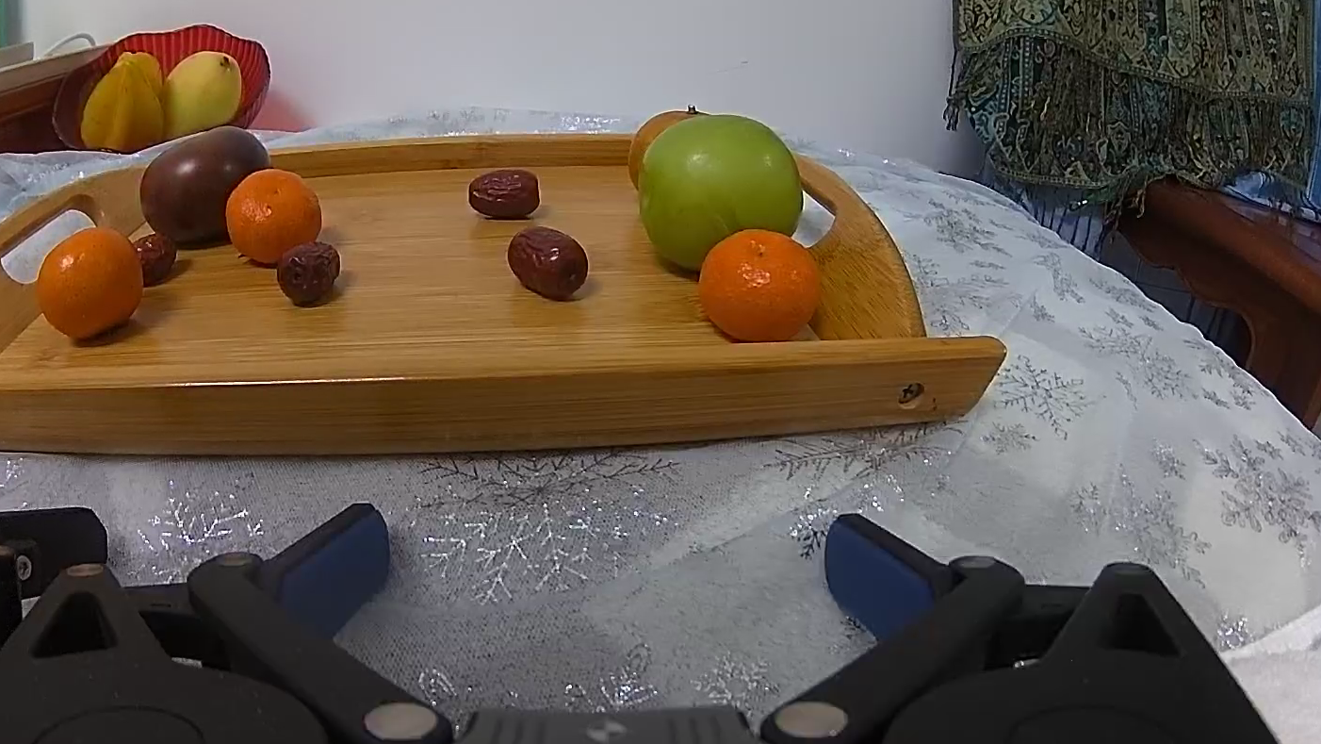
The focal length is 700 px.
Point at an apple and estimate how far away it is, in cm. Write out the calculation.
Location: (713, 176)
Endpoints: (640, 214), (792, 155)
Span in pixels = √((792 - 640)² + (214 - 155)²) = 163 px
Physical span ≈ 5.8 cm
Depth = focal length · physical span / span in pixels = 700 · 5.8 / 163 = 24.9 cm
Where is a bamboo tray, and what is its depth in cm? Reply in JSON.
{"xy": [232, 376], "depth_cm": 15.7}
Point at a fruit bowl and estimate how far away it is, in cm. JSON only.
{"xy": [170, 44], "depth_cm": 58.1}
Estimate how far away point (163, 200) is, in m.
0.260
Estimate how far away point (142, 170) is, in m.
0.329
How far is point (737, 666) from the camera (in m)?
0.128
